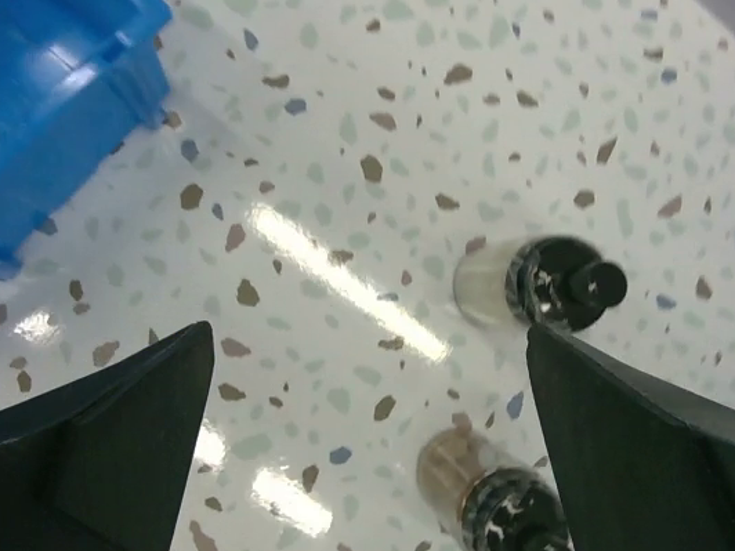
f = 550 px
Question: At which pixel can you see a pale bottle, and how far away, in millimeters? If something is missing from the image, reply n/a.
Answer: <550, 286>, 301 mm

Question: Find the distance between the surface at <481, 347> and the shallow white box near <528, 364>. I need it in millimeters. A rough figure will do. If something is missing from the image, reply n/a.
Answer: n/a

